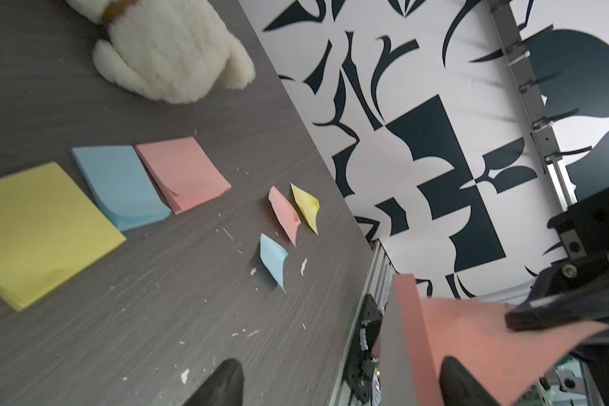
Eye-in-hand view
Operator: If grasping right here misses the white plush toy, was the gripper too far to the right or left in the camera view?
Robot: Right
Operator: When a scanner sweeps this picture from top to bottom, does it reach the pink page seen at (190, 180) earlier than the white plush toy?
Robot: No
Operator: After a vertical cut through the gripper's center, which piece, left or right, should I keep to get rid of the pink page?
Robot: Right
Operator: If this photo were mirrored horizontally, on which side of the gripper would the white plush toy appear, right or left?
Robot: Right
